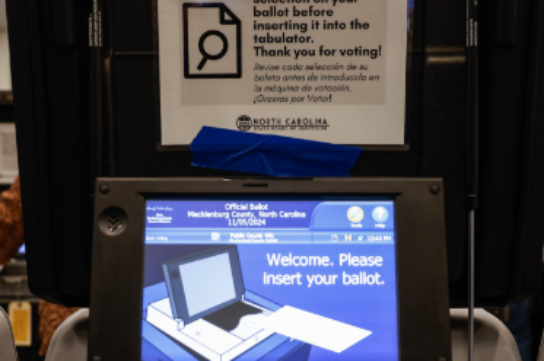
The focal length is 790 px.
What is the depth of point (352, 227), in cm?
76.7
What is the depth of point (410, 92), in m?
0.893
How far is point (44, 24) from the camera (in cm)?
87.4
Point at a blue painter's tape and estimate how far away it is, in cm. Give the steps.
Location: (270, 155)
Edges: (191, 147), (358, 160)
Span in the image = √((358 − 191)² + (160 − 147)²) = 168 px
Actual span ≈ 18.9 cm
Distance from the camera = focal length × actual span ÷ span in the image = 790 × 18.9 ÷ 168 = 88.9 cm
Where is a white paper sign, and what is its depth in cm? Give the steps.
Location: (285, 44)
Edges: (159, 41), (404, 50)
Span in the image = √((404 − 159)² + (50 − 41)²) = 245 px
Actual span ≈ 27.3 cm
Distance from the camera = focal length × actual span ÷ span in the image = 790 × 27.3 ÷ 245 = 88.0 cm
